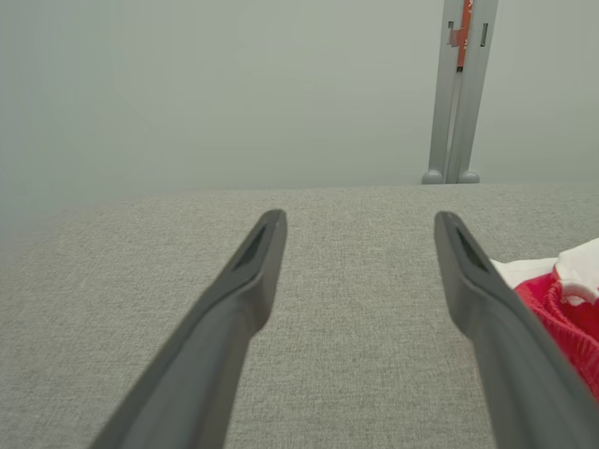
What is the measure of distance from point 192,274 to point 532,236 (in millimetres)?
271

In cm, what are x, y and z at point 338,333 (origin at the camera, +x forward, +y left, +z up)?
(22.5, -2.4, -6.5)

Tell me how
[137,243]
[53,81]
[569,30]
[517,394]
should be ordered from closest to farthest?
[517,394] → [137,243] → [569,30] → [53,81]

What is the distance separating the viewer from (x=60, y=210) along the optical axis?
44.2cm

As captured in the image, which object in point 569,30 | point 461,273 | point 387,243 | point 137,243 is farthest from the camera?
point 569,30

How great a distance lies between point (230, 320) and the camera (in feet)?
0.239

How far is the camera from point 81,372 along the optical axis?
229 mm

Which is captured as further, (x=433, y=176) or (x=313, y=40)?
(x=433, y=176)

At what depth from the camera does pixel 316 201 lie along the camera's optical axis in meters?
0.365

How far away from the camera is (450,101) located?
0.599 meters

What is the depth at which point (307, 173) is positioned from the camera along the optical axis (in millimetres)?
707

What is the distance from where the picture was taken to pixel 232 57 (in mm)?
604

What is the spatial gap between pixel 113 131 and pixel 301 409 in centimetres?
66.2

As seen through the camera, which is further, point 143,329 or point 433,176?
point 433,176

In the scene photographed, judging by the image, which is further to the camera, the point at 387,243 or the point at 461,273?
the point at 387,243

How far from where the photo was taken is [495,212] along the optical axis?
320mm

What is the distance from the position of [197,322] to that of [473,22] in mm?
632

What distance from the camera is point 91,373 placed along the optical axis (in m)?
0.227

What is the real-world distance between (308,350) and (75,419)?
0.123m

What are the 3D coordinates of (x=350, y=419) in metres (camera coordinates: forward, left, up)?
(0.183, -0.025, -0.096)

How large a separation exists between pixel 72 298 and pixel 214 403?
0.867 feet

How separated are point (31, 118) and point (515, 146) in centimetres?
87.7

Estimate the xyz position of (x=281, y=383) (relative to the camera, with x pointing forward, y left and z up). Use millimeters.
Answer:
(205, 9, -85)
